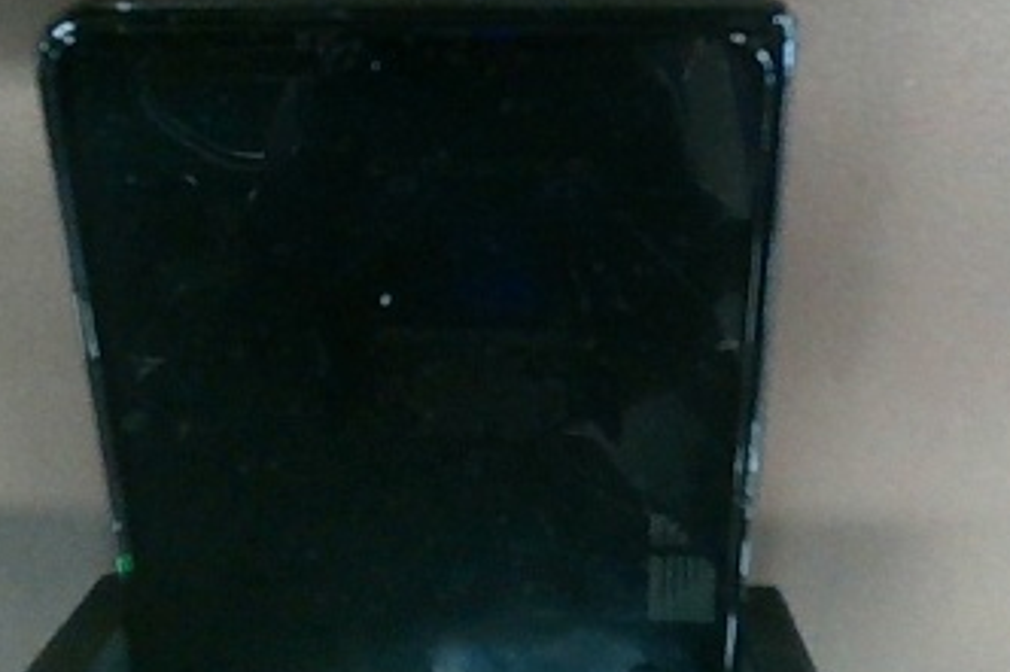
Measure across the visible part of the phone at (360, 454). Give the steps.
Real size ≈ 7.1 cm
Edges: (104, 454), (752, 454)
Size in the image = 752 − 104 = 648 px
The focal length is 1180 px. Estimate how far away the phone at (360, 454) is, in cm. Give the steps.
Depth = focal length × real size ÷ size in the image = 1180 × 7.1 ÷ 648 = 12.9 cm
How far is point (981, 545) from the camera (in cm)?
14.5
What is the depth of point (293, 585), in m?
0.134
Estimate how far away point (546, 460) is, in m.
0.126
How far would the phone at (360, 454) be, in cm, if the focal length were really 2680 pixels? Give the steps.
Depth = focal length × real size ÷ size in the image = 2680 × 7.1 ÷ 648 = 29.4 cm
